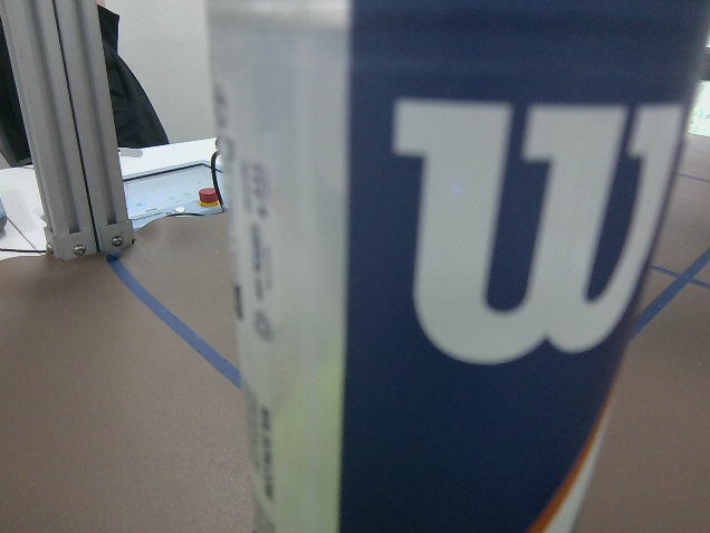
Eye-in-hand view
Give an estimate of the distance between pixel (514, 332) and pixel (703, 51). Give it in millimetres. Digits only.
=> 80
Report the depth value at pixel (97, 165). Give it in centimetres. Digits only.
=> 44.1
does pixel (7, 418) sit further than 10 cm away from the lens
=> yes
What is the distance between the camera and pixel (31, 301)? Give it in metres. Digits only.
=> 0.400
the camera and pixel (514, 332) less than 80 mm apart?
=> no
